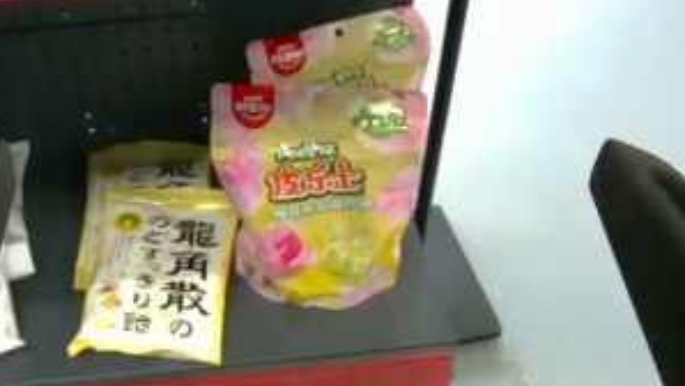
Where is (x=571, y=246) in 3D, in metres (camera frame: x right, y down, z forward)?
(0.410, 0.100, 1.436)

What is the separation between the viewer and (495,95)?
1.702 m

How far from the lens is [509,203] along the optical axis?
149.6 cm

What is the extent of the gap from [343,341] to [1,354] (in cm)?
30.1

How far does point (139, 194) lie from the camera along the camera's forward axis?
740 mm

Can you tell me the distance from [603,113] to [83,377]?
1.364 metres

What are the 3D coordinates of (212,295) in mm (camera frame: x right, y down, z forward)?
(-117, 93, 670)

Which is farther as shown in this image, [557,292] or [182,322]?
[557,292]

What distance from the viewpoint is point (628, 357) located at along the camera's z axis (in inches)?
50.66

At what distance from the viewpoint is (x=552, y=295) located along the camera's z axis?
4.450 ft

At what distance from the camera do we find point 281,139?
60.7 cm

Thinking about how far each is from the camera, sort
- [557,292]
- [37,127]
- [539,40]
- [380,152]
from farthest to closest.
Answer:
1. [539,40]
2. [557,292]
3. [37,127]
4. [380,152]

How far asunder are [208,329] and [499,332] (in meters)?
0.747

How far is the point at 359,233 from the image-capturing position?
651mm

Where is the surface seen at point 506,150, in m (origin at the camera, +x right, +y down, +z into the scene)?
(0.329, -0.085, 1.594)

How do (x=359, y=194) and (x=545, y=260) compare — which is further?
(x=545, y=260)

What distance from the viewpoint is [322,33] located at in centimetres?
65.6

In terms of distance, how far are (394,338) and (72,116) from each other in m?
0.404

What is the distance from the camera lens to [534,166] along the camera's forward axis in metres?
1.570

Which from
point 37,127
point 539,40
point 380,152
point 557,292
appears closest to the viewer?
point 380,152

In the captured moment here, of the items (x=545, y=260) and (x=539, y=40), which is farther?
(x=539, y=40)

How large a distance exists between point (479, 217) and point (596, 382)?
1.191 feet

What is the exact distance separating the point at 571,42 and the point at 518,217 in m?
0.574
